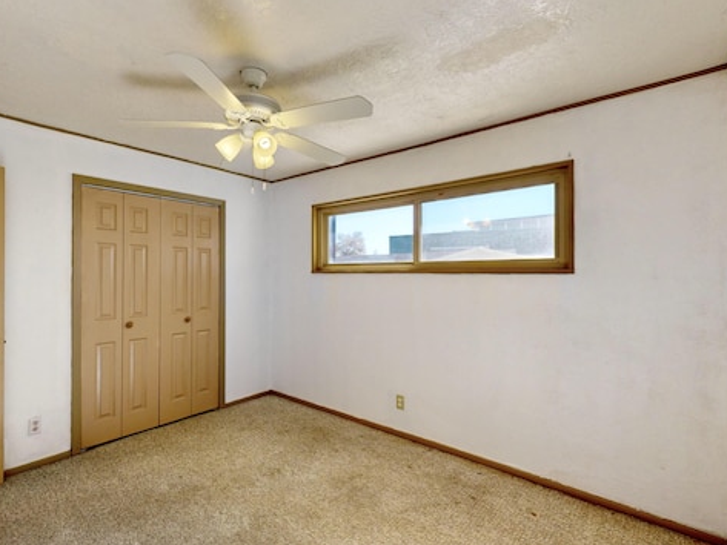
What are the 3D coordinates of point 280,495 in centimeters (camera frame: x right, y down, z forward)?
(-52, 137, 237)

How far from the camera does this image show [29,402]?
2.51m

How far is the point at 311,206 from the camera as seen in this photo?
12.9ft

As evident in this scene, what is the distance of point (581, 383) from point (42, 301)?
3622 mm

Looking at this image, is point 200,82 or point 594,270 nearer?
point 200,82

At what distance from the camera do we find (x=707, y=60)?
2061mm

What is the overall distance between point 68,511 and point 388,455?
2.05m

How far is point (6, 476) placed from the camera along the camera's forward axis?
7.71 feet

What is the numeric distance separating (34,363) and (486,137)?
11.7 feet

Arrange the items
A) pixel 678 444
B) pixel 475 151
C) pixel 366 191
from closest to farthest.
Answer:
pixel 678 444 < pixel 475 151 < pixel 366 191

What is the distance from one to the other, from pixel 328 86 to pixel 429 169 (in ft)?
4.04

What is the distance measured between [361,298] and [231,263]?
1.44 meters

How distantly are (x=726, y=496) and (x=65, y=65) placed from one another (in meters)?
3.92

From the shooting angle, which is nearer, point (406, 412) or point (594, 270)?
point (594, 270)

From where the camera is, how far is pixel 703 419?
2.18 m

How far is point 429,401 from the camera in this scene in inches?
124

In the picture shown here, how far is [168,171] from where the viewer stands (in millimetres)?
3354

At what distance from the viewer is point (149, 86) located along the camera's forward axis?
2.07 metres

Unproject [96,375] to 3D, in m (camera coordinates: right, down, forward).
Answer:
(-2.11, 0.81, 2.89)

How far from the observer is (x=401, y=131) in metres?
2.87

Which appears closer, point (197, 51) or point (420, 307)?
point (197, 51)

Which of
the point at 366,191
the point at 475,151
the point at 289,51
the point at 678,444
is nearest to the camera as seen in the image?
the point at 289,51

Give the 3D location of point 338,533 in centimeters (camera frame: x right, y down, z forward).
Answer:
(-14, 137, 206)
